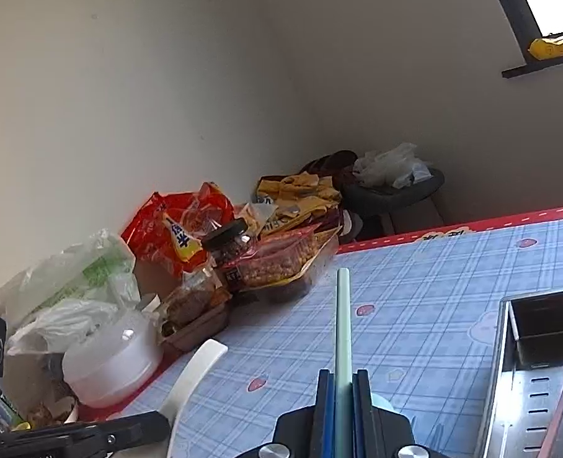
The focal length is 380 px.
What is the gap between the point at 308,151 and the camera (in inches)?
57.04

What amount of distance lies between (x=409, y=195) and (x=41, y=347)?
1.019m

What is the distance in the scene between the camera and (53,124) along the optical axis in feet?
2.726

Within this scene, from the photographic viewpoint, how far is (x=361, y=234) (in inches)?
44.97

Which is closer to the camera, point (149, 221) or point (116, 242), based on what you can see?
point (116, 242)

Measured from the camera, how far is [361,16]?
1.197 metres

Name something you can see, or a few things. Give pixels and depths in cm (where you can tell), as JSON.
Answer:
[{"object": "pale green chopstick", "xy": [343, 323]}, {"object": "long metal utensil tray", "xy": [505, 366], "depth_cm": 21.4}]

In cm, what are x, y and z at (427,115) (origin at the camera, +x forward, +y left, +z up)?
(119.5, -48.0, 40.2)

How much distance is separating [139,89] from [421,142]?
36.79 inches

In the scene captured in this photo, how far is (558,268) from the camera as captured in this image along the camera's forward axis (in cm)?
32.3

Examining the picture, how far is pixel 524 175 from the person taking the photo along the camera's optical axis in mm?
1044

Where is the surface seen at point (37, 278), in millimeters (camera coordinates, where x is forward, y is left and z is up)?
(667, 509, -80)

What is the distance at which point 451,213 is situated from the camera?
126.5 centimetres

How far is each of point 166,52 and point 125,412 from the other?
1032mm

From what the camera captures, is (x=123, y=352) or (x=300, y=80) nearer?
(x=123, y=352)

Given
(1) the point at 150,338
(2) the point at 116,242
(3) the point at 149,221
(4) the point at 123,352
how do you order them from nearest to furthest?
(4) the point at 123,352 → (1) the point at 150,338 → (2) the point at 116,242 → (3) the point at 149,221

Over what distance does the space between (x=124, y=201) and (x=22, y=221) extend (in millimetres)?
280

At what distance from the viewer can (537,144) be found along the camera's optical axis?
3.210ft
